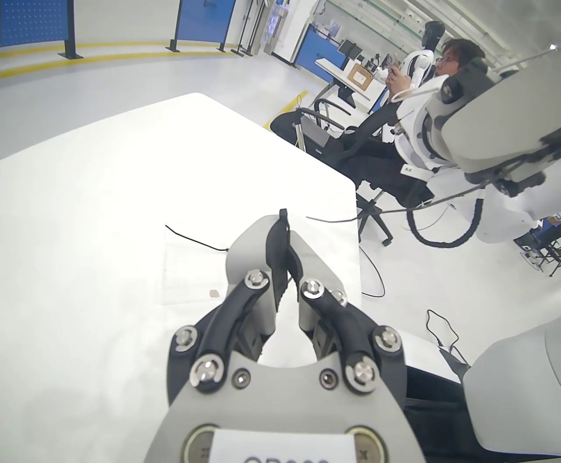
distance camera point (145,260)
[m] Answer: Looks like 0.26 metres.
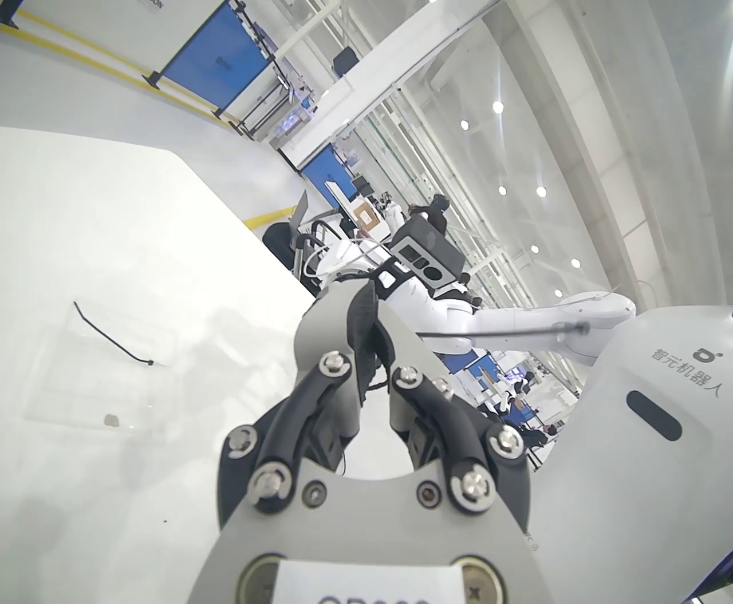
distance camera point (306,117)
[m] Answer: Looks like 4.73 metres.
